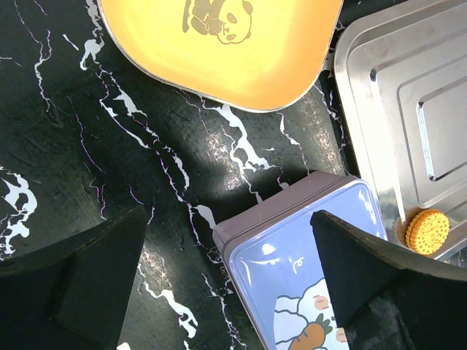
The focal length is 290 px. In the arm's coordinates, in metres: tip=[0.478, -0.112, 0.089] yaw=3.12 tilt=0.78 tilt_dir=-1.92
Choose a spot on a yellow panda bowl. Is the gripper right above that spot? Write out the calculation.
Yellow panda bowl: pixel (250, 55)
Going straight down, the gripper lands at: (202, 190)
Gap right in the picture ≈ 0.034 m
Gap up in the picture ≈ 0.101 m
Picture right, in the arm's axes = (cos(yaw), sin(yaw)) = (cos(3.12), sin(3.12)) = (-1.000, 0.022)
Picture up, in the arm's axes = (-sin(yaw), cos(yaw)) = (-0.022, -1.000)
Move = gap right × picture right + gap up × picture up = 0.034 × (-1.000, 0.022) + 0.101 × (-0.022, -1.000) = (-0.036, -0.100) m
New position = tip + move = (0.478, -0.112) + (-0.036, -0.100) = (0.442, -0.212) m
Distance to move = √((-0.036)² + (-0.100)²) = 0.106 m
Lined up (within 0.02 m)? 0.106 ≥ 0.02, so no
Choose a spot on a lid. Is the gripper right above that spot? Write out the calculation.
Lid: pixel (274, 267)
Going straight down, the gripper lands at: (202, 190)
Gap right in the picture ≈ 0.038 m
Gap up in the picture ≈ -0.044 m
Picture right, in the arm's axes = (cos(yaw), sin(yaw)) = (cos(3.12), sin(3.12)) = (-1.000, 0.022)
Picture up, in the arm's axes = (-sin(yaw), cos(yaw)) = (-0.022, -1.000)
Move = gap right × picture right + gap up × picture up = 0.038 × (-1.000, 0.022) + (-0.044) × (-0.022, -1.000) = (-0.037, 0.045) m
New position = tip + move = (0.478, -0.112) + (-0.037, 0.045) = (0.441, -0.067) m
Distance to move = √((-0.037)² + 0.045²) = 0.058 m
Lined up (within 0.02 m)? 0.058 ≥ 0.02, so no
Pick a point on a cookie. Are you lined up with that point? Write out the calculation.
Cookie: pixel (428, 229)
Going straight down, the gripper lands at: (202, 190)
Gap right in the picture ≈ 0.228 m
Gap up in the picture ≈ -0.047 m
Picture right, in the arm's axes = (cos(yaw), sin(yaw)) = (cos(3.12), sin(3.12)) = (-1.000, 0.022)
Picture up, in the arm's axes = (-sin(yaw), cos(yaw)) = (-0.022, -1.000)
Move = gap right × picture right + gap up × picture up = 0.228 × (-1.000, 0.022) + (-0.047) × (-0.022, -1.000) = (-0.227, 0.052) m
New position = tip + move = (0.478, -0.112) + (-0.227, 0.052) = (0.251, -0.060) m
Distance to move = √((-0.227)² + 0.052²) = 0.233 m
Lined up (within 0.02 m)? 0.233 ≥ 0.02, so no
